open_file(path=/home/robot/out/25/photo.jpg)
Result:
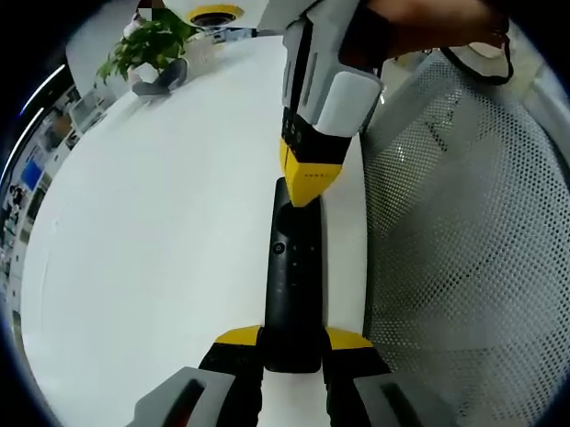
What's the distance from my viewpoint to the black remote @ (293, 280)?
approx. 113 millimetres
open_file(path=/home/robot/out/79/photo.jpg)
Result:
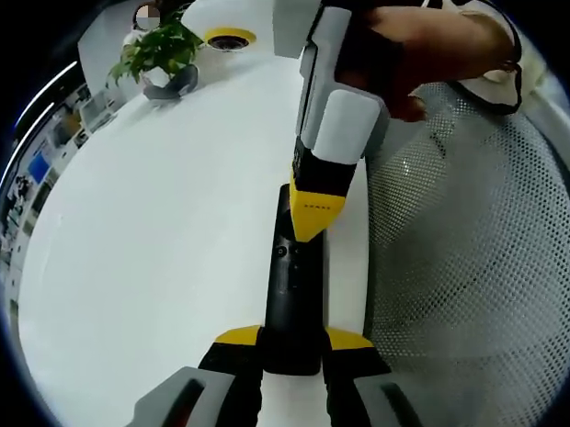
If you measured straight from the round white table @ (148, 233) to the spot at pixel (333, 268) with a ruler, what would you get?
approx. 189 millimetres
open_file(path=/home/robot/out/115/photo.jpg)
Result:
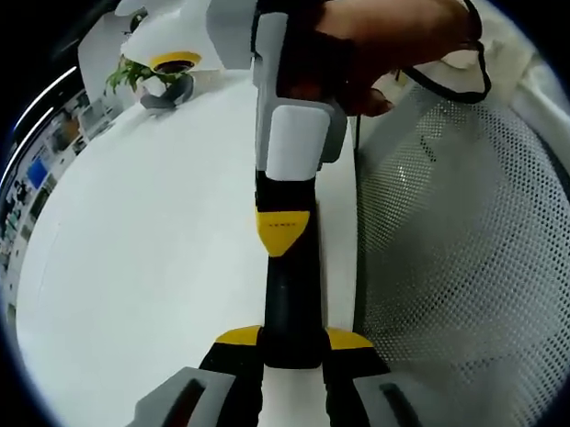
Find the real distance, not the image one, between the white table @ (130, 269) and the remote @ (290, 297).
approx. 172 millimetres
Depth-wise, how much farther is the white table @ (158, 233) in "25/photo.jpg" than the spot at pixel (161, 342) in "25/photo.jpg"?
approx. 53 millimetres
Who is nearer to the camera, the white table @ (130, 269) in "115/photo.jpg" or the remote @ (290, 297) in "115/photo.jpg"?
the remote
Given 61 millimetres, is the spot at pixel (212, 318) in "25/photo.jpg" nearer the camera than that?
no
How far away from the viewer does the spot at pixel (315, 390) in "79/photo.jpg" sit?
approx. 90 millimetres
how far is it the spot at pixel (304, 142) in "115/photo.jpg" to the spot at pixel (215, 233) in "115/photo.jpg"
approx. 137 millimetres
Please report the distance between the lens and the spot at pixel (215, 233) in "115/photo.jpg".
approx. 171 millimetres
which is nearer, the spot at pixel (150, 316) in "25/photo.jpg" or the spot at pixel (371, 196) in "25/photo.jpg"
the spot at pixel (150, 316) in "25/photo.jpg"
